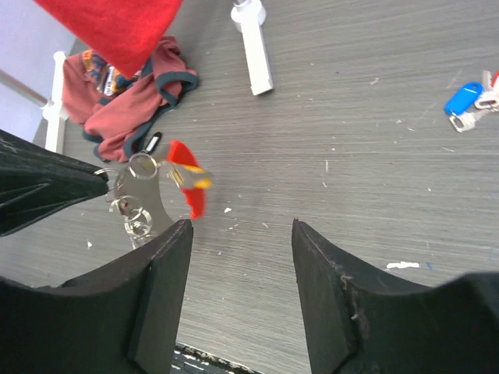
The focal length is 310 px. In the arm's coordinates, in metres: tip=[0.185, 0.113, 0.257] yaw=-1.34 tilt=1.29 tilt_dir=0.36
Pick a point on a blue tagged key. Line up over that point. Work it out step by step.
Blue tagged key: at (472, 89)
Where the gripper would land: (330, 278)
Gap right in the picture ~ 0.188 m
Gap up in the picture ~ 0.205 m
Picture right, in the arm's axes = (cos(yaw), sin(yaw)) = (cos(-1.34), sin(-1.34)) = (0.229, -0.973)
Picture up, in the arm's axes = (-sin(yaw), cos(yaw)) = (0.973, 0.229)
Move = gap right * picture right + gap up * picture up = 0.188 * (0.229, -0.973) + 0.205 * (0.973, 0.229) = (0.243, -0.136) m
Target = tip + move = (0.185, 0.113) + (0.243, -0.136) = (0.428, -0.023) m
Distance to move = sqrt(0.243**2 + (-0.136)**2) = 0.278 m
Already lined up (within 0.02 m)? 0.278 >= 0.02, so no
